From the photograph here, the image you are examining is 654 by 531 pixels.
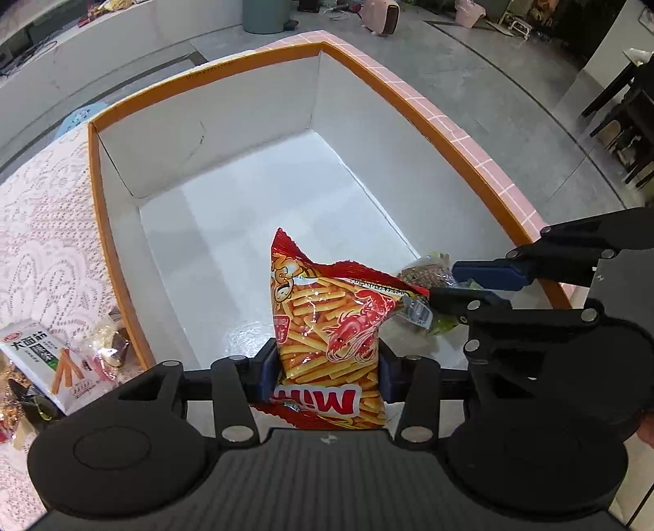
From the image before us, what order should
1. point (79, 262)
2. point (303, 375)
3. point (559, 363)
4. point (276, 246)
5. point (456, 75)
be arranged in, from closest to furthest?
point (559, 363)
point (303, 375)
point (276, 246)
point (79, 262)
point (456, 75)

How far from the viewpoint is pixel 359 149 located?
0.261 m

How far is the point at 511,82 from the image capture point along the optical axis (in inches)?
49.84

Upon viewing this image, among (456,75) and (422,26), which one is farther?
(422,26)

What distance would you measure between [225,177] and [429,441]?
0.265 m

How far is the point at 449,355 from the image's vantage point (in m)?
0.217

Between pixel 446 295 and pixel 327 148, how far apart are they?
8.02 inches

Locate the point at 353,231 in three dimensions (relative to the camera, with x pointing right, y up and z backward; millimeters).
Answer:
(23, 35, -259)

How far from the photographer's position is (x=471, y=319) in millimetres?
121

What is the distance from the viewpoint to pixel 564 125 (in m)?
1.204

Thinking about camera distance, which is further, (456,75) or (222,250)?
(456,75)

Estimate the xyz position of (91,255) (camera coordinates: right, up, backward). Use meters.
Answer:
(-0.214, 0.015, -0.216)

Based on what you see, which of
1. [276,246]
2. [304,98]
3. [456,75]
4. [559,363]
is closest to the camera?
[559,363]

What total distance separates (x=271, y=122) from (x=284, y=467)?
28.5 cm

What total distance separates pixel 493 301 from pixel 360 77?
0.190m

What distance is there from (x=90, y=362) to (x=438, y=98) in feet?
4.333

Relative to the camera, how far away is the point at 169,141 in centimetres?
21.4

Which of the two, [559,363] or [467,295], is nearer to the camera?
[559,363]

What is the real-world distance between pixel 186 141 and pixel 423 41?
5.625 ft

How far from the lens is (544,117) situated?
1.178 metres

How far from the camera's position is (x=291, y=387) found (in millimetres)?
111

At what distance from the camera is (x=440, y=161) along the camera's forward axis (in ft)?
0.615

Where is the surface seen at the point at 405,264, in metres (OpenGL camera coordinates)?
(0.067, 0.007, -0.255)
